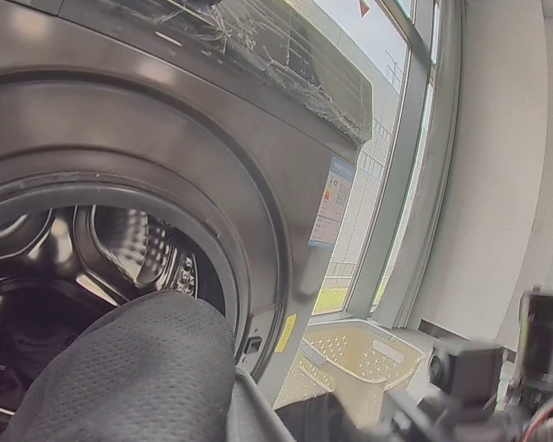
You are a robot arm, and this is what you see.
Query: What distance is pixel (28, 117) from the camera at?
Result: 0.14 metres
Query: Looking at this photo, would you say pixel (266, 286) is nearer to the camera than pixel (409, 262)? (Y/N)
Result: Y
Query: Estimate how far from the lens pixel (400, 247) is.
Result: 2.00 metres
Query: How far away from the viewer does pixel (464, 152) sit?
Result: 1.95 metres
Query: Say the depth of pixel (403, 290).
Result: 1.94 metres
